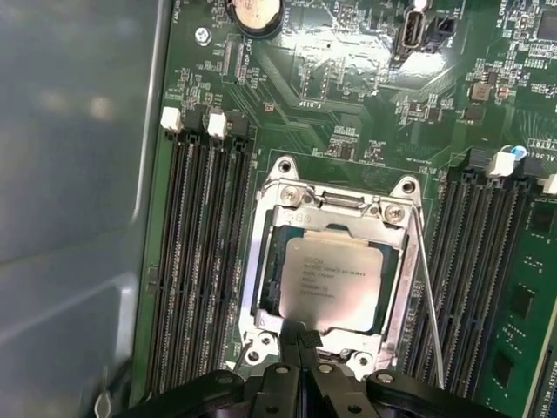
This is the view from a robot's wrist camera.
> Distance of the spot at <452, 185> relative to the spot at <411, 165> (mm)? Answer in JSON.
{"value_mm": 19}
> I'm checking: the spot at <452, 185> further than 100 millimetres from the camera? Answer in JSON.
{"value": true}
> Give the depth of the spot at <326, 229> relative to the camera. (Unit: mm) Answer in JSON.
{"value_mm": 154}
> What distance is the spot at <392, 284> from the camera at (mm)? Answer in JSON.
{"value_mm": 157}
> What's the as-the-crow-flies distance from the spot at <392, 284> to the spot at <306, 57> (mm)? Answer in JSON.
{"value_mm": 109}
